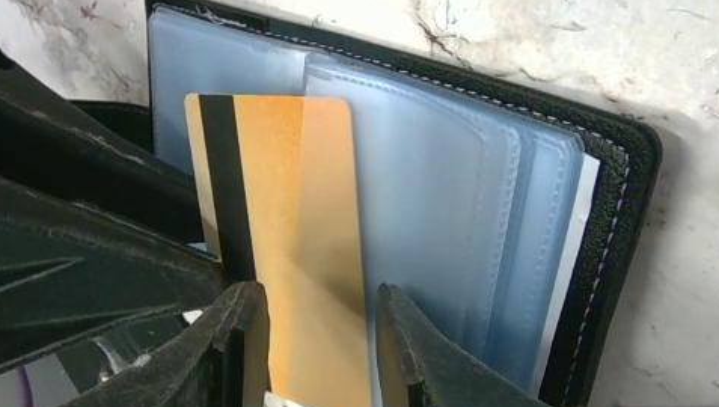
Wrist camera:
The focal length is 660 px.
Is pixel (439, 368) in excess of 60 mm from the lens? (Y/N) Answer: Y
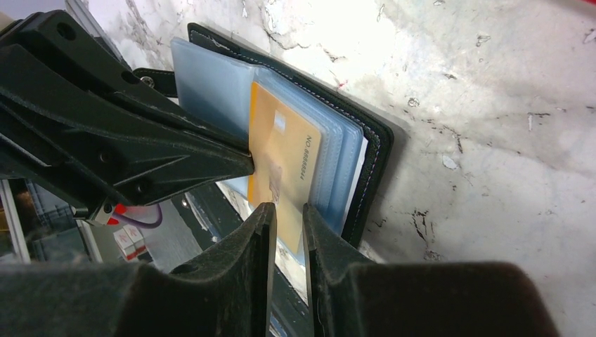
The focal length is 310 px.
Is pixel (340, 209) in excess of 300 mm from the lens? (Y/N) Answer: N
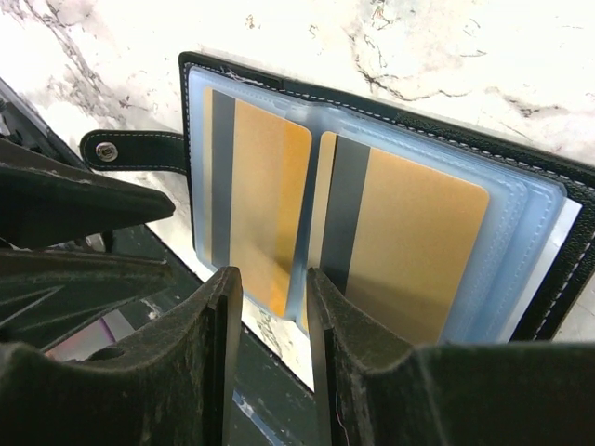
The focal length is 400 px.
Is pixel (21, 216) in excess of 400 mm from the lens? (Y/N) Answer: N
